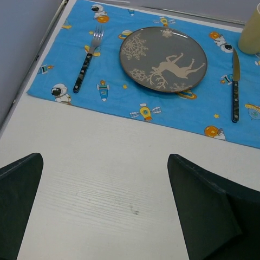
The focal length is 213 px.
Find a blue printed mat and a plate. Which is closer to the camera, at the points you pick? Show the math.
Blue printed mat: pixel (196, 116), depth ≈ 45.6 cm
Plate: pixel (163, 58), depth ≈ 52.1 cm
Compare the depths: 45.6 < 52.1
Answer: blue printed mat
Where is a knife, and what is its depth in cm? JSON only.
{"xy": [235, 86], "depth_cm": 49.2}
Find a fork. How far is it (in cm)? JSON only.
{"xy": [85, 62], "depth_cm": 50.2}
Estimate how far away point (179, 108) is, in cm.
46.4
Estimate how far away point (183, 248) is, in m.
0.343
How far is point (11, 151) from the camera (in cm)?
40.4
